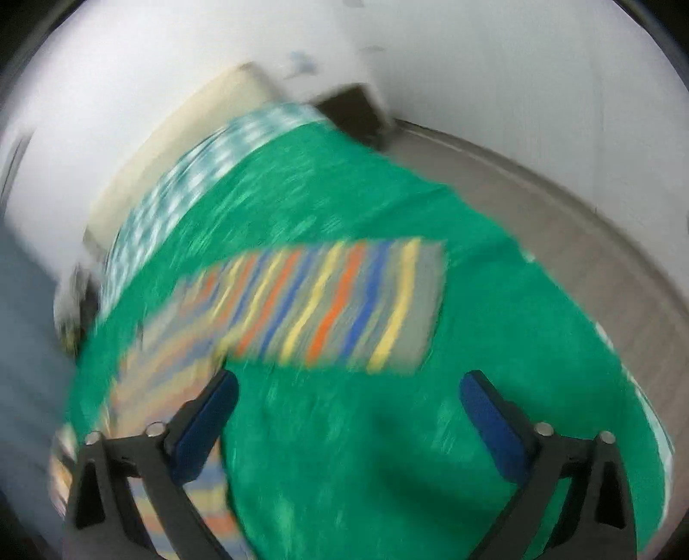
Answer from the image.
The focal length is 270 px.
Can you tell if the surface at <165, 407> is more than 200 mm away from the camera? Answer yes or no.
Yes
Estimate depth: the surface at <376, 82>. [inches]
It's roughly 54.1 in from the lens.
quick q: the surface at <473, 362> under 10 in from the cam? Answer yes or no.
Yes
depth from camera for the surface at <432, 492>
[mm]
I'd say 119 mm.
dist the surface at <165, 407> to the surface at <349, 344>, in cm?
Around 28.1 cm, point to point.
